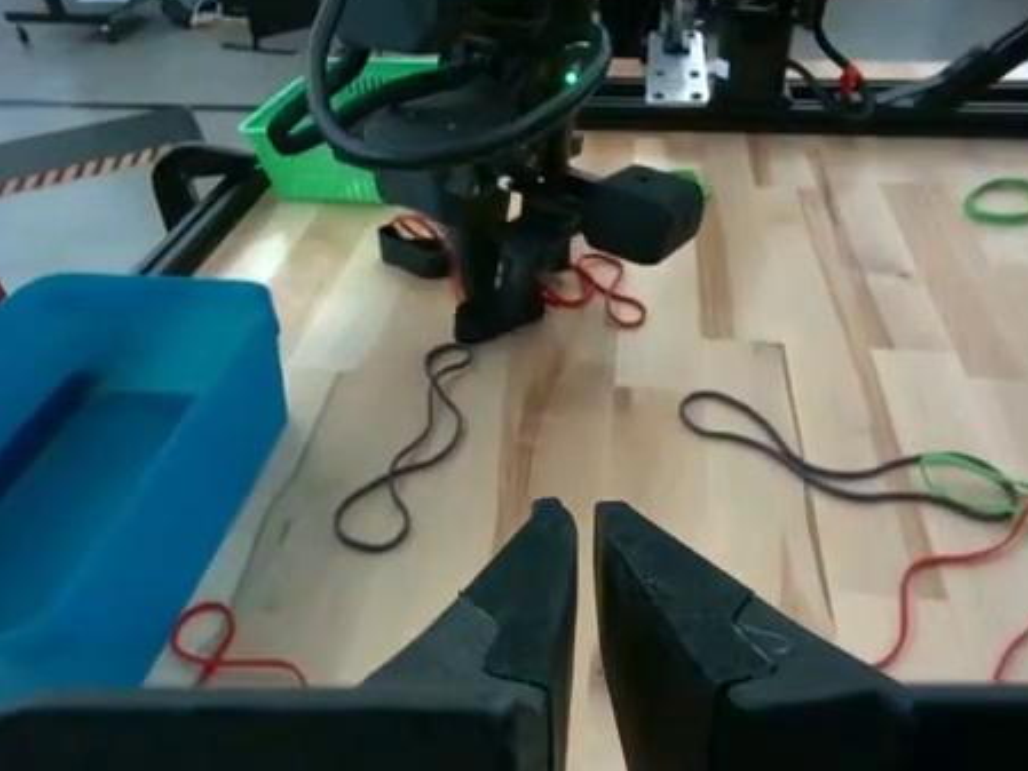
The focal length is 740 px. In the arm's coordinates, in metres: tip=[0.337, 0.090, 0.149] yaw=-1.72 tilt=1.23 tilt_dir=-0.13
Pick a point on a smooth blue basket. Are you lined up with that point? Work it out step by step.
Smooth blue basket: pixel (10, 518)
Spot straight below the gripper: below the picture
Offset right in the picture ≈ -0.240 m
Offset up in the picture ≈ 0.142 m
Picture right, in the arm's axes = (cos(yaw), sin(yaw)) = (cos(-1.72), sin(-1.72)) = (-0.149, -0.989)
Picture up, in the arm's axes = (-sin(yaw), cos(yaw)) = (0.989, -0.149)
Move = offset right * picture right + offset up * picture up = -0.240 * (-0.149, -0.989) + 0.142 * (0.989, -0.149) = (0.176, 0.216) m
Goal = tip + move = (0.337, 0.090) + (0.176, 0.216) = (0.513, 0.306) m
Distance to move = sqrt(0.176^2 + 0.216^2) = 0.279 m
Lined up (within 0.02 m)? 0.279 >= 0.02, so no
